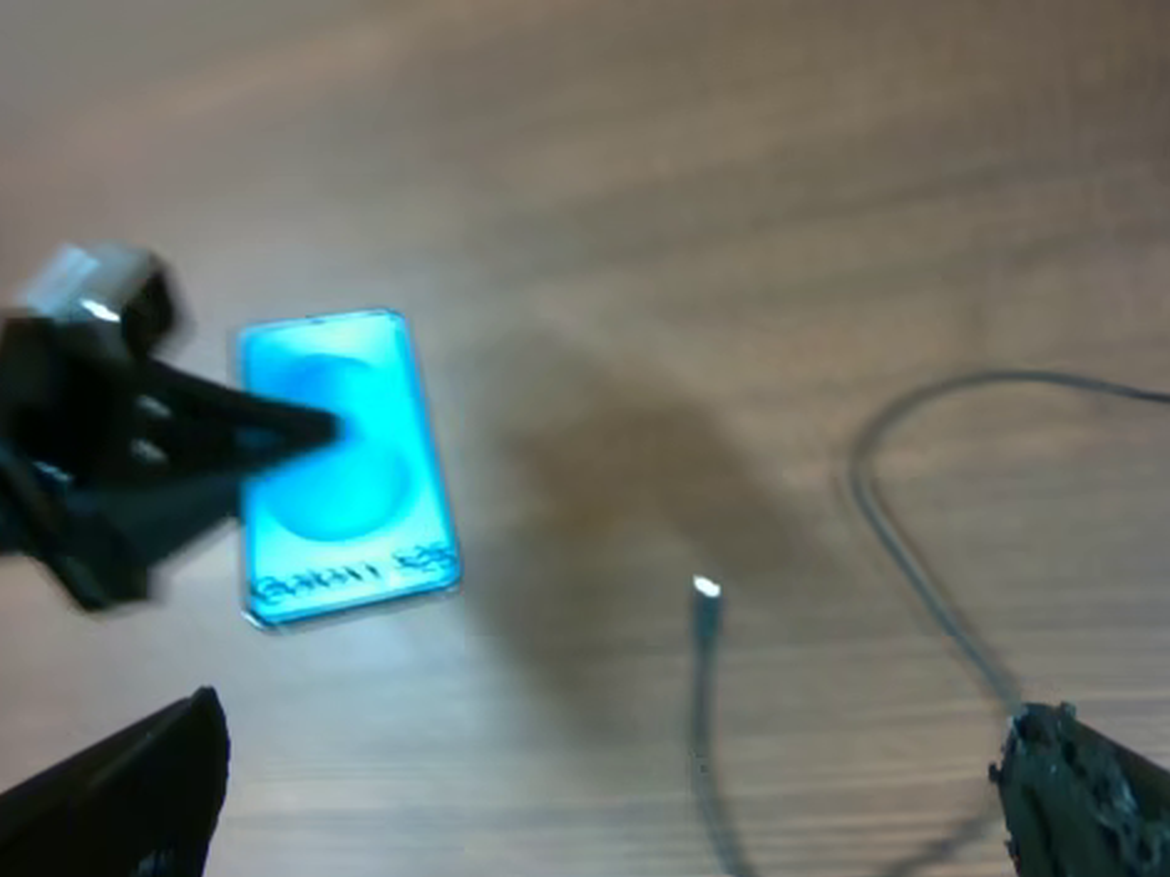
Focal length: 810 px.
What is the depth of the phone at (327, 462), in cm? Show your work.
Actual size ≈ 6.6 cm
Edge pixels: (251, 479), (433, 440)
Size in pixels = √((433 - 251)² + (479 - 440)²) = 186 px
Depth = focal length · actual size / size in pixels = 810 · 6.6 / 186 = 28.7 cm
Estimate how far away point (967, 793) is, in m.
0.396
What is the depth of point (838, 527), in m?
0.433
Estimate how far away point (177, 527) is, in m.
0.284
